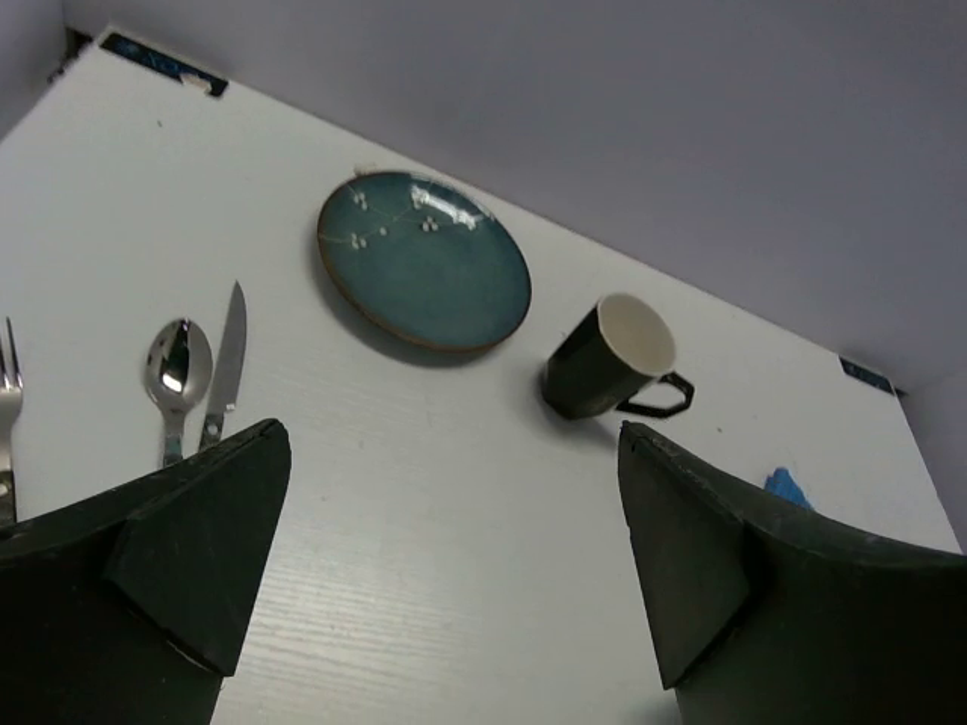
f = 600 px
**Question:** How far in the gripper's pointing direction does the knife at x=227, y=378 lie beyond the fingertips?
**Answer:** Looks like 18 cm.

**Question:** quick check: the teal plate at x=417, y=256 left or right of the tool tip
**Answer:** Confirmed: left.

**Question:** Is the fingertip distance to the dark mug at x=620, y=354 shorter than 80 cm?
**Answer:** yes

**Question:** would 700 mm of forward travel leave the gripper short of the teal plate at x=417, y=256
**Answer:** no

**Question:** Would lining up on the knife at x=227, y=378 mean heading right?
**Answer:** no

